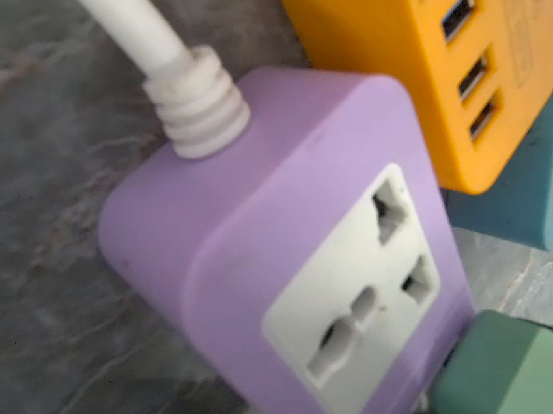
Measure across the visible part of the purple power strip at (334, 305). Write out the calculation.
True span: about 4.8 cm
Opposite edges: (243, 396), (441, 200)
Apparent span = sqrt((441 - 243)^2 + (396 - 200)^2) = 279 px
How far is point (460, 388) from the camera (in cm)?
8.8
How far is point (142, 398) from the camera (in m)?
0.084
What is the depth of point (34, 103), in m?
0.064
